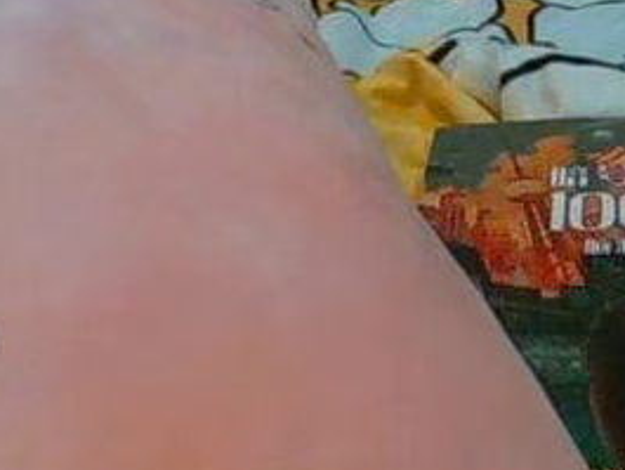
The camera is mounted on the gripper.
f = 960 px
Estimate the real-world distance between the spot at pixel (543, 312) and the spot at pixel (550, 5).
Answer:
It's about 39.6 cm.
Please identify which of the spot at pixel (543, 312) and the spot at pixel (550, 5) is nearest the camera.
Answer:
The closer one is the spot at pixel (543, 312).
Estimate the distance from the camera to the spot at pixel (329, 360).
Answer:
Approximately 18.4 cm.
